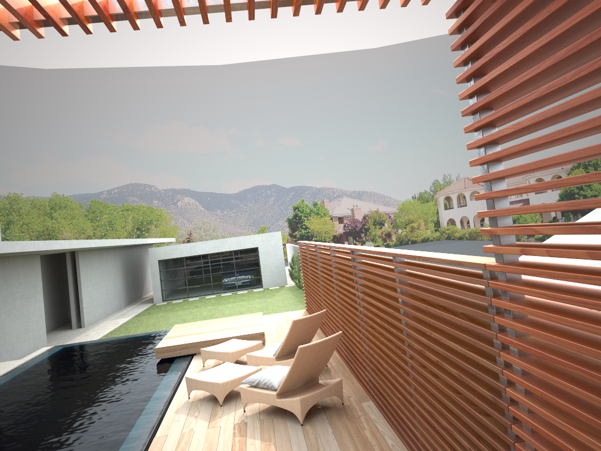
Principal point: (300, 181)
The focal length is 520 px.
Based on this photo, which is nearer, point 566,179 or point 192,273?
point 566,179

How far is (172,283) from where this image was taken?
26453 mm

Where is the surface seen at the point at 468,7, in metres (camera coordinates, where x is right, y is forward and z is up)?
(0.82, 2.55, 0.86)

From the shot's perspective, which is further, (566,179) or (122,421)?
(122,421)

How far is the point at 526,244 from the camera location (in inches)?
91.5

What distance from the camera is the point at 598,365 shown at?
1.88 m

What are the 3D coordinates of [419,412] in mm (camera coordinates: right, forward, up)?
(952, 4155, -1846)

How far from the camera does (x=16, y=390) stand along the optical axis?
28.2 feet

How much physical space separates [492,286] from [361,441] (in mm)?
3033

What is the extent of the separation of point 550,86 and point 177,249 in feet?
85.2

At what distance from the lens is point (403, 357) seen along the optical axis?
4305 millimetres

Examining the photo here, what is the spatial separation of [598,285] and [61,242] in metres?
15.0

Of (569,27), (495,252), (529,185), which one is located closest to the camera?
(569,27)

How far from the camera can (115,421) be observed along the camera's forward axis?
6.35m

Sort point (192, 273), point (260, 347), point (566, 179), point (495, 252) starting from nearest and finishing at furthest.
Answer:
point (566, 179) < point (495, 252) < point (260, 347) < point (192, 273)

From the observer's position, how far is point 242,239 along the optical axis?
26852 mm

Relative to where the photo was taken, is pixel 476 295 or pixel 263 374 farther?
pixel 263 374

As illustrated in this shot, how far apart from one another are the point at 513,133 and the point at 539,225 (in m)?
0.40

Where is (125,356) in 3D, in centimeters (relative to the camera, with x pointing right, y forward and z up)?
(-348, 1031, -346)

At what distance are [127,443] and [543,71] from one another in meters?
5.61

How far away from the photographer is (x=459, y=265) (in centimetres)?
289

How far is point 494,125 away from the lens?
249 cm

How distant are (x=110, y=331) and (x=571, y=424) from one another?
18.4m
